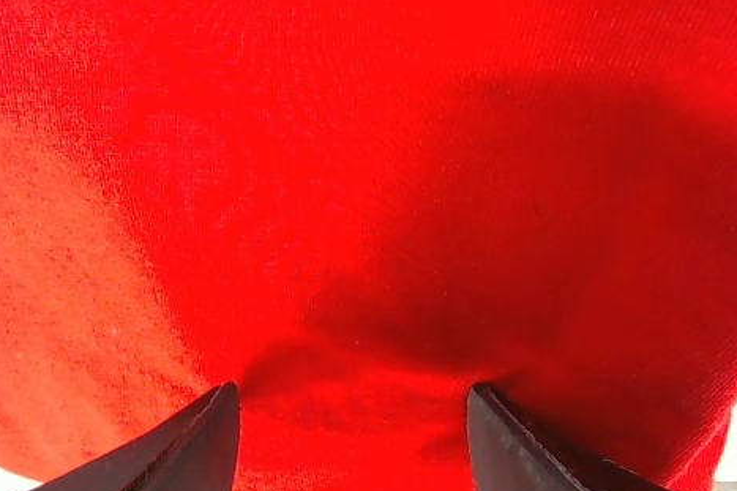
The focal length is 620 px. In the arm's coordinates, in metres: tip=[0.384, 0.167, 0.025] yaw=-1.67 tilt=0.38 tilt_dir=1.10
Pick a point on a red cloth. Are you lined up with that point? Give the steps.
Red cloth: pixel (357, 176)
Spot straight below the gripper: (352, 395)
Error right in the picture ~ -0.001 m
Error up in the picture ~ 0.056 m
Picture right, in the arm's axes = (cos(yaw), sin(yaw)) = (cos(-1.67), sin(-1.67)) = (-0.099, -0.995)
Picture up, in the arm's axes = (-sin(yaw), cos(yaw)) = (0.995, -0.099)
Move = error right * picture right + error up * picture up = -0.001 * (-0.099, -0.995) + 0.056 * (0.995, -0.099) = (0.056, -0.005) m
Goal = tip + move = (0.384, 0.167) + (0.056, -0.005) = (0.440, 0.162) m
Length of the move = sqrt(0.056**2 + (-0.005)**2) = 0.056 m
Lined up (within 0.02 m)? 0.056 >= 0.02, so no
